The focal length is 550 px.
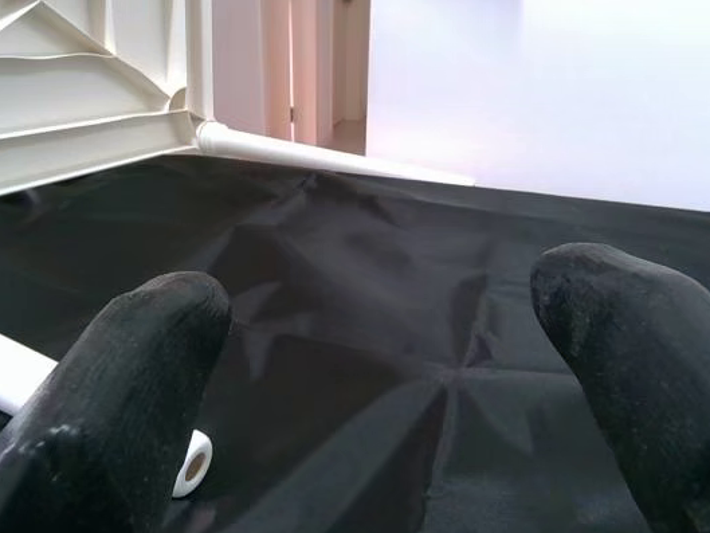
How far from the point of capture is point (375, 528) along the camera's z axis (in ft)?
0.74

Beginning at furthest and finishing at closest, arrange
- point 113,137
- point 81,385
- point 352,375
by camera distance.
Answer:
point 113,137 > point 352,375 > point 81,385

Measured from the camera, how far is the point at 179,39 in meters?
0.65

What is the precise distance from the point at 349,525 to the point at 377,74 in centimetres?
58.8

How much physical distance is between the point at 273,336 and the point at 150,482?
0.27 meters

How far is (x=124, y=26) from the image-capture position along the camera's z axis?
1.915 feet

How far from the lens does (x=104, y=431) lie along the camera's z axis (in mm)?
60

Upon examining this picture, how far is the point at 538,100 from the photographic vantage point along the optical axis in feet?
2.17

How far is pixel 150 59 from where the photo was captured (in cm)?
64.4

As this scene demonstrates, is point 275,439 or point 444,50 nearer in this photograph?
point 275,439

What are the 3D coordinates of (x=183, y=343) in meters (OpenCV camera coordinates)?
(-0.025, 0.011, 0.078)

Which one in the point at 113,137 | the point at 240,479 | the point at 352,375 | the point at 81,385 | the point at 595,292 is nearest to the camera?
the point at 81,385

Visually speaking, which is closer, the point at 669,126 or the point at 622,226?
the point at 622,226

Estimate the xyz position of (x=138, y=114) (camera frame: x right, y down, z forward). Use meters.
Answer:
(-0.258, -0.181, 0.627)

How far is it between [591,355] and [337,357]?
25.1cm

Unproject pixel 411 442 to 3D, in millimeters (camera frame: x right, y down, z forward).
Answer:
(27, 85, 272)

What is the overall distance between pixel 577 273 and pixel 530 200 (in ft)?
1.66

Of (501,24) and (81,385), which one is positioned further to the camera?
(501,24)

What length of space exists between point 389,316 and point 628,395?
298 mm

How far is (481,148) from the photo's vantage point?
0.70m

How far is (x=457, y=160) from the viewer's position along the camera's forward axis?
0.71 metres

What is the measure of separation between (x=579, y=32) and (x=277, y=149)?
389 millimetres

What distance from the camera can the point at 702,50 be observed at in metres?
0.60
